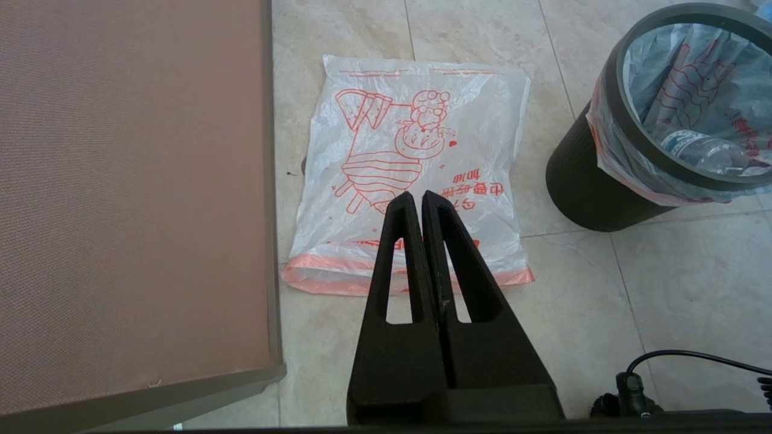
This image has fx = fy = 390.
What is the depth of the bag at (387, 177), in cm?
68.1
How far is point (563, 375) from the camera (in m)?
0.641
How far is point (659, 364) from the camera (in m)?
0.650
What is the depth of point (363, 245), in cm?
60.0
